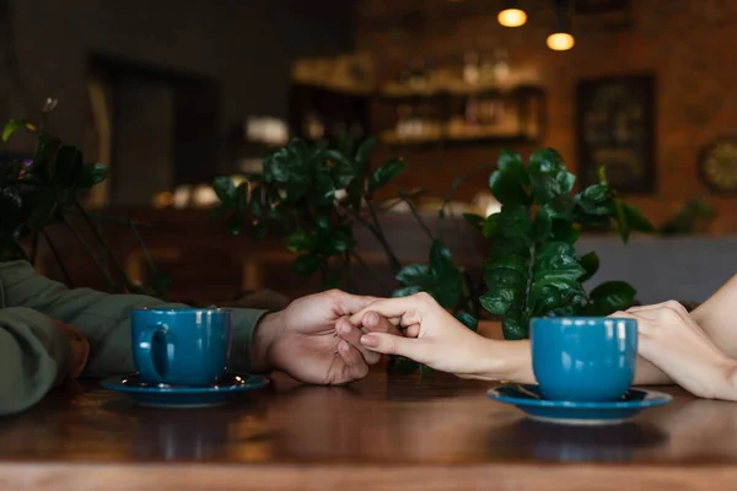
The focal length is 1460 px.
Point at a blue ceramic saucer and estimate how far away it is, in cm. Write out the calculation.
Pixel: (576, 409)
Opposite edges: (488, 394), (667, 402)
Apparent size = sqrt((667 - 488)**2 + (402 - 394)**2) = 179 px
Real size ~ 14.9 cm
Depth = focal length * real size / apparent size = 1460 * 14.9 / 179 = 121.5 cm
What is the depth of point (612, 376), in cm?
120.9
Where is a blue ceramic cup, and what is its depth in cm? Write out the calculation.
Pixel: (584, 357)
Opposite edges: (532, 355), (636, 359)
Apparent size = sqrt((636 - 532)**2 + (359 - 355)**2) = 104 px
Real size ~ 8.7 cm
Depth = focal length * real size / apparent size = 1460 * 8.7 / 104 = 122.1 cm
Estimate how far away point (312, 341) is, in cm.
149.6
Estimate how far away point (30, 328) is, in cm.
135.7
